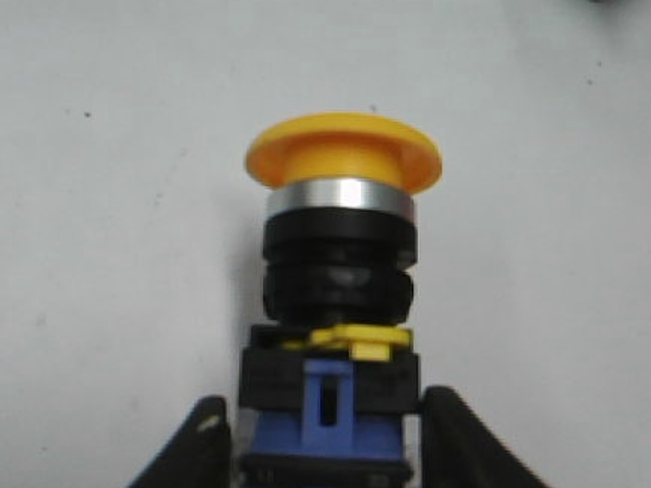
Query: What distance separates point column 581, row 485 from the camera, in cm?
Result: About 19.2 cm.
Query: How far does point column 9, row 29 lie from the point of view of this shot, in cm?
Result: About 17.1 cm.
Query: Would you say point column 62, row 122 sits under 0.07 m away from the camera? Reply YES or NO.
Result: NO.
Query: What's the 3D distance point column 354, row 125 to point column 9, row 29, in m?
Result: About 0.099 m.
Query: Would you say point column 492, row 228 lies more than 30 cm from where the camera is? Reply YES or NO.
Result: NO.
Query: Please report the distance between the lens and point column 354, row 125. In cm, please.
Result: About 11.7 cm.
